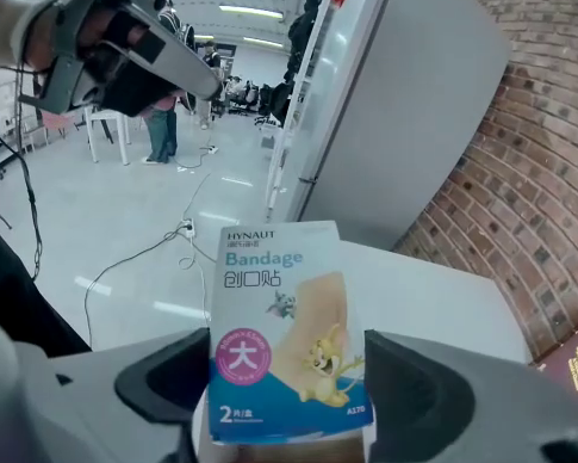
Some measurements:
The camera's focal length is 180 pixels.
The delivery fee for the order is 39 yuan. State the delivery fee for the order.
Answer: The delivery fee is 39 yuan.
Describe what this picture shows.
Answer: A robot gripper holds a small printed box in front of a white surface, with a brick-patterned wall on the right and a bright room with cables on the floor and people in the background.
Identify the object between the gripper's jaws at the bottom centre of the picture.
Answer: It is a box of bandages.
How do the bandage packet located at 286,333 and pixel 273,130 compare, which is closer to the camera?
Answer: the bandage packet located at 286,333
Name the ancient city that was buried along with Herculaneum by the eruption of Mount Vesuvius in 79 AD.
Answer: The city was Pompeii.
